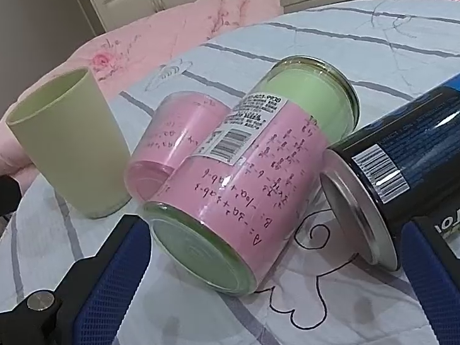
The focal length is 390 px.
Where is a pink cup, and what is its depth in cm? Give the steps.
Position in the image: (183, 119)
Opposite edges: (125, 184), (206, 95)
Size in the image = √((206 - 125)² + (184 - 95)²) = 120 px
Real size ≈ 8.0 cm
Depth = focal length × real size / size in the image = 390 × 8.0 / 120 = 26.0 cm
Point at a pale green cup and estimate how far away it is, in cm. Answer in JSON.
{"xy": [64, 125], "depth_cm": 24.0}
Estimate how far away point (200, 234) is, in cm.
15.6
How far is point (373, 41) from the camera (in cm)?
37.2
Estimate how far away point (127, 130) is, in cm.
39.1
